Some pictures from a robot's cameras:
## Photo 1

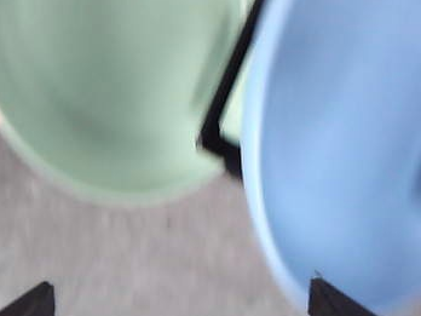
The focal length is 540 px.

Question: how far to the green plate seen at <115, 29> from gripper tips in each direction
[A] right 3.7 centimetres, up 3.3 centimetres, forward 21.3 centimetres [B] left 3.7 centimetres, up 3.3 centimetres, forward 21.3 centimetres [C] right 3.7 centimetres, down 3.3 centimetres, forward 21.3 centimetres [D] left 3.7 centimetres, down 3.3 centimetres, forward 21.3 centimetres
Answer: [B]

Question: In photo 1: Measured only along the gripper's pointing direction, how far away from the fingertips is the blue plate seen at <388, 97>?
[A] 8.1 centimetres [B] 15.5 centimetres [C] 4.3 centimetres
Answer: [B]

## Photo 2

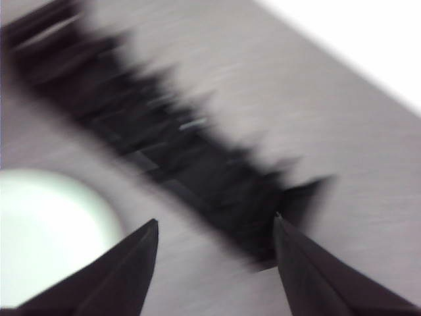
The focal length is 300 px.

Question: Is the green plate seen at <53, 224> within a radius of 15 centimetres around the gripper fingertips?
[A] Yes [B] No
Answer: [B]

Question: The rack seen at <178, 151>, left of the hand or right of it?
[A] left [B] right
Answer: [A]

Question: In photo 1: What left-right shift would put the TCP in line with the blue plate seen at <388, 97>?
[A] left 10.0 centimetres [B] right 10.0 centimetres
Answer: [B]

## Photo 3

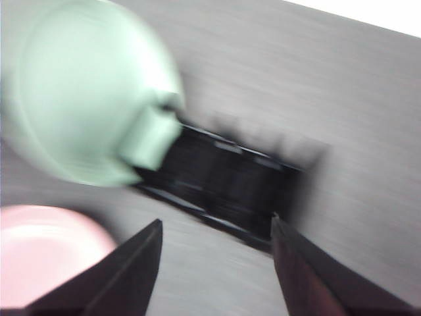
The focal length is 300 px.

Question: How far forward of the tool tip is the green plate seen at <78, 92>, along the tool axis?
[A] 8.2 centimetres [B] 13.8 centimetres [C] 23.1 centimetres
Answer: [C]

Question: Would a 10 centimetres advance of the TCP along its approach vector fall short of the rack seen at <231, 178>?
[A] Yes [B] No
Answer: [A]

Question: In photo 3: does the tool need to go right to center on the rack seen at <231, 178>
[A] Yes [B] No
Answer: [A]

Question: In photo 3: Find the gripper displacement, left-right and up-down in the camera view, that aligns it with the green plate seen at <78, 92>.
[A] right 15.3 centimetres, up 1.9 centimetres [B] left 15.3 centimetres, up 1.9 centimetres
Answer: [B]

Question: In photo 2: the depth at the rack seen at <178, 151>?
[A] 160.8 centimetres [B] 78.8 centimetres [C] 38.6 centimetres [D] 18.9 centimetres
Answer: [C]

